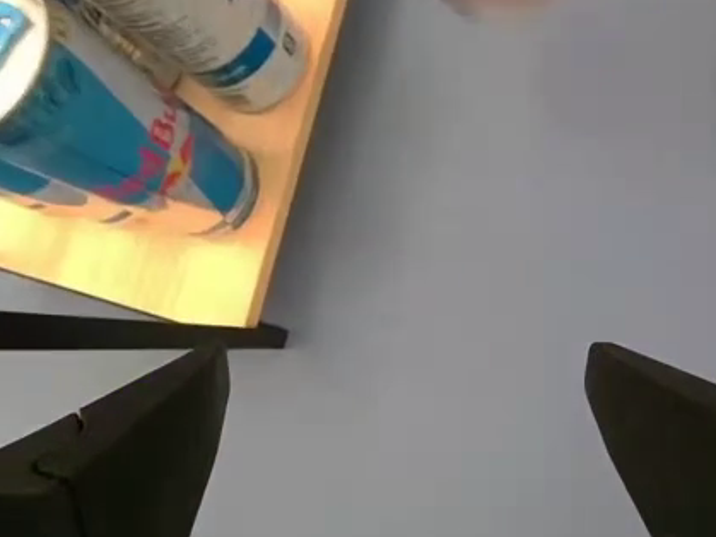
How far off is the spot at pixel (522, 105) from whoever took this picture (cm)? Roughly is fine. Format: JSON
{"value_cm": 28}

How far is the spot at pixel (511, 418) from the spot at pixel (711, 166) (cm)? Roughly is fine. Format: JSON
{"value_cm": 14}

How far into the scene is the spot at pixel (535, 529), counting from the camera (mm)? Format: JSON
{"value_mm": 234}

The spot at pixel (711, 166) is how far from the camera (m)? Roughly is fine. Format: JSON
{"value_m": 0.25}

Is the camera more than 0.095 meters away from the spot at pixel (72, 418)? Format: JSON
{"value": false}

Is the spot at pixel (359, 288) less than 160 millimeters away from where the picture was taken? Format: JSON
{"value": false}

